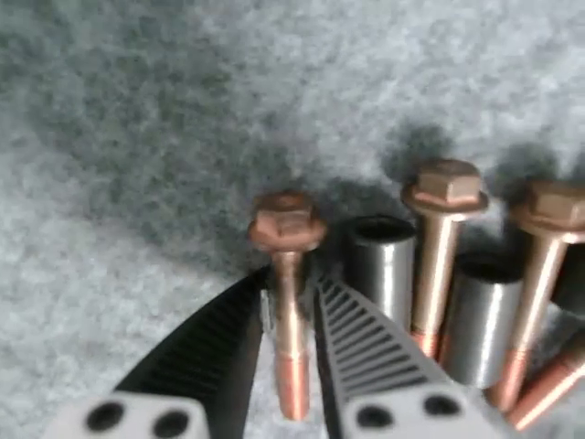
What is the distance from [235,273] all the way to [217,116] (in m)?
0.043

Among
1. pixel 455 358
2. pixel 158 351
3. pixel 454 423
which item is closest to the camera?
pixel 454 423

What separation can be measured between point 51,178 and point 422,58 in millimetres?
92

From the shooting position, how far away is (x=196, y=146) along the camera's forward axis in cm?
9.9

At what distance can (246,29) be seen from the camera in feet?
0.292

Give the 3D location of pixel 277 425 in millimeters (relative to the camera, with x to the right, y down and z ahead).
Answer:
(-5, 71, 143)

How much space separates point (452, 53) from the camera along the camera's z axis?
0.092 metres

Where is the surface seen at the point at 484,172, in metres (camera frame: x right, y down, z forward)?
(0.048, -0.012, 0.104)

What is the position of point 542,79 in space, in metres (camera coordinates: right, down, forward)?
(0.057, -0.032, 0.094)

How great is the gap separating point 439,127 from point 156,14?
6.8cm

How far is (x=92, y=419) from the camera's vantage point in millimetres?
71

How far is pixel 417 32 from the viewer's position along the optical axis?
0.296 feet

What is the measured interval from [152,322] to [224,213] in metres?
0.041

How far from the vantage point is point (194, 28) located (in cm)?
8.9

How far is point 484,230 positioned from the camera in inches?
4.38

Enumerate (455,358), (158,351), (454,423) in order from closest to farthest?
(454,423)
(158,351)
(455,358)

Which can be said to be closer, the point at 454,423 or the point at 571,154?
the point at 454,423

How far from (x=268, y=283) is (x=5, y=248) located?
0.230 feet

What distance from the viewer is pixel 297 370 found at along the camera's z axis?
0.120 m

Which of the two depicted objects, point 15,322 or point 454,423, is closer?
point 454,423

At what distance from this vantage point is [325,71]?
9.3 centimetres

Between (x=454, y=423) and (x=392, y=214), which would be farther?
(x=392, y=214)

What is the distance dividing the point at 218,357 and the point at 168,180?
0.044 meters
